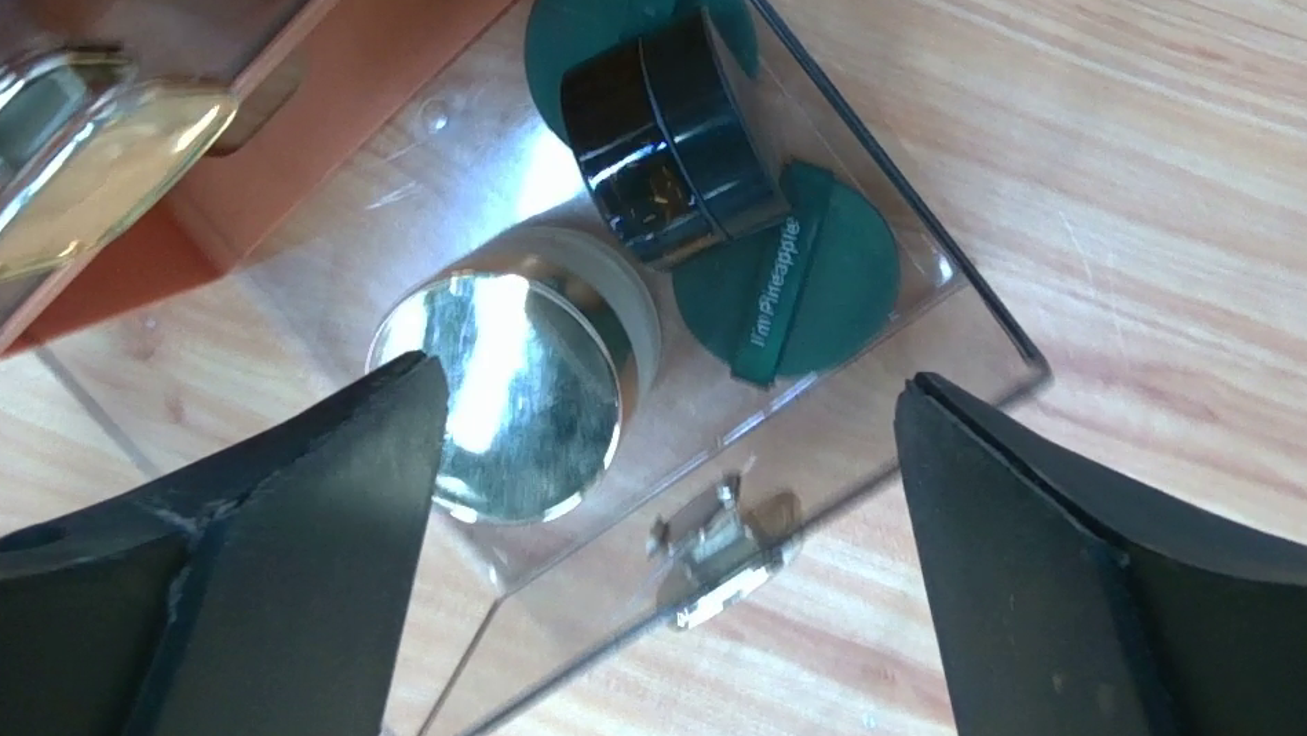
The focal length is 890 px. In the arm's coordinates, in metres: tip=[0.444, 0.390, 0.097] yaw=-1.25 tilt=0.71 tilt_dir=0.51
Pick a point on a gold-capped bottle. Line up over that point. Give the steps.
Gold-capped bottle: at (73, 167)
Going straight down, the gripper lands at: (716, 311)
Gap right in the image ≈ -0.064 m
Gap up in the image ≈ 0.040 m
Image right, in the arm's axes = (cos(yaw), sin(yaw)) = (cos(-1.25), sin(-1.25)) = (0.315, -0.949)
Image up, in the arm's axes = (-sin(yaw), cos(yaw)) = (0.949, 0.315)
Move = gap right · image right + gap up · image up = -0.064 · (0.315, -0.949) + 0.040 · (0.949, 0.315) = (0.018, 0.073) m
Target = tip + move = (0.444, 0.390) + (0.018, 0.073) = (0.462, 0.463) m
Distance to move = √(0.018² + 0.073²) = 0.075 m
Lined up before the move (within 0.02 m)? 0.075 ≥ 0.02, so no
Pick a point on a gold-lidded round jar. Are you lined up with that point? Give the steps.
Gold-lidded round jar: at (518, 394)
Going straight down, the gripper lands at: (716, 311)
Gap right in the image ≈ -0.032 m
Gap up in the image ≈ -0.007 m
Image right, in the arm's axes = (cos(yaw), sin(yaw)) = (cos(-1.25), sin(-1.25)) = (0.315, -0.949)
Image up, in the arm's axes = (-sin(yaw), cos(yaw)) = (0.949, 0.315)
Move = gap right · image right + gap up · image up = -0.032 · (0.315, -0.949) + (-0.007) · (0.949, 0.315) = (-0.017, 0.028) m
Target = tip + move = (0.444, 0.390) + (-0.017, 0.028) = (0.427, 0.418) m
Distance to move = √((-0.017)² + 0.028²) = 0.033 m
Lined up (within 0.02 m)? 0.033 ≥ 0.02, so no
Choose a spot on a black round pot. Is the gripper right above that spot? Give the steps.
Black round pot: at (672, 137)
Going straight down, the gripper lands at: (716, 311)
Gap right in the image ≈ -0.002 m
Gap up in the image ≈ 0.042 m
Image right, in the arm's axes = (cos(yaw), sin(yaw)) = (cos(-1.25), sin(-1.25)) = (0.315, -0.949)
Image up, in the arm's axes = (-sin(yaw), cos(yaw)) = (0.949, 0.315)
Move = gap right · image right + gap up · image up = -0.002 · (0.315, -0.949) + 0.042 · (0.949, 0.315) = (0.039, 0.015) m
Target = tip + move = (0.444, 0.390) + (0.039, 0.015) = (0.483, 0.405) m
Distance to move = √(0.039² + 0.015²) = 0.042 m
Lined up (within 0.02 m)? 0.042 ≥ 0.02, so no
